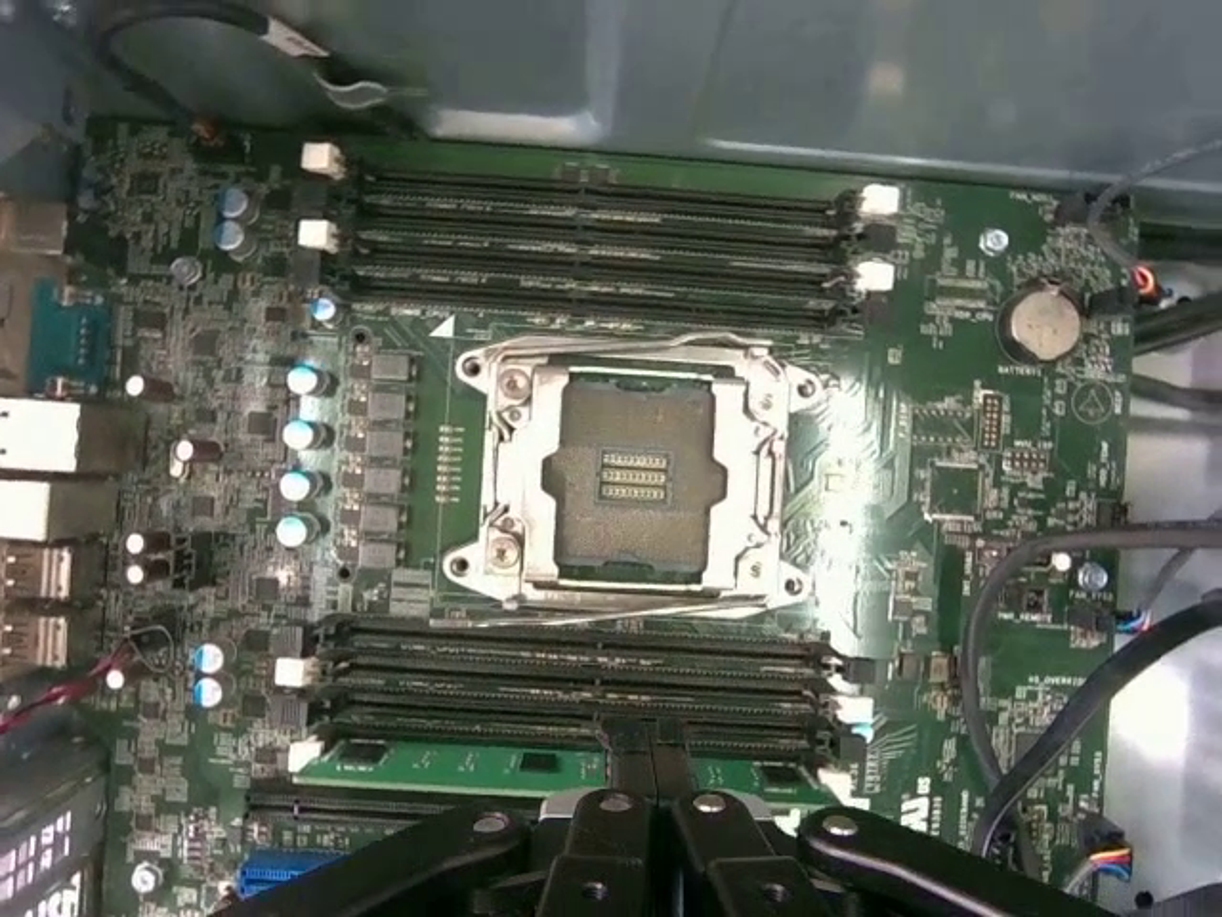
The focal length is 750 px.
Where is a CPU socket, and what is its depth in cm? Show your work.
Location: (634, 453)
Edge pixels: (484, 464), (783, 478)
Size in the image = sqrt((783 - 484)**2 + (478 - 464)**2) = 299 px
Real size ~ 8.4 cm
Distance from the camera = focal length * real size / size in the image = 750 * 8.4 / 299 = 21.1 cm
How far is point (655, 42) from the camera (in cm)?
16.4
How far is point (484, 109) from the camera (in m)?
0.20
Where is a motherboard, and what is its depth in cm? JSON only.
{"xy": [545, 449], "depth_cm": 20.6}
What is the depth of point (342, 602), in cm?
21.3
